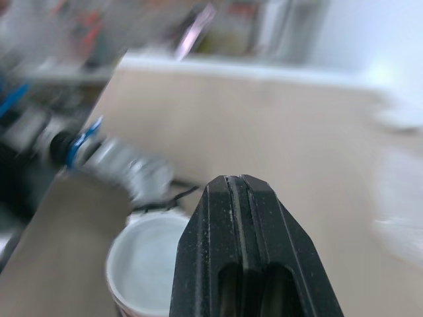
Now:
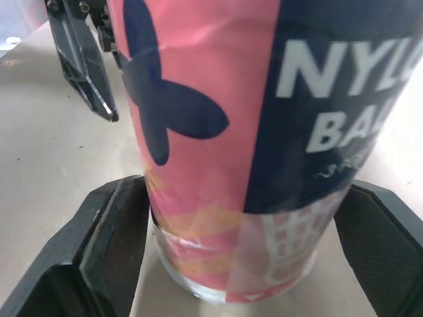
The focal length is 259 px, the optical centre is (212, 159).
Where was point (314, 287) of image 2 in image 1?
out of view
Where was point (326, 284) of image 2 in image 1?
out of view
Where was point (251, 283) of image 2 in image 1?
out of view
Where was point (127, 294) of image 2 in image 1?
on the gripper
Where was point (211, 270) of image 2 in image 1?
out of view
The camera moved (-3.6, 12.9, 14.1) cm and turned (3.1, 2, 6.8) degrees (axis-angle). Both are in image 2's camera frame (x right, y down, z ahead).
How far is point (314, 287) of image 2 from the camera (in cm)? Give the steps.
In image 1: out of view, so can't triangulate
Depth by eye ≈ 8.7 cm
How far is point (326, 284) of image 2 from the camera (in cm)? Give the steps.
In image 1: out of view, so can't triangulate
Depth by eye ≈ 8.7 cm
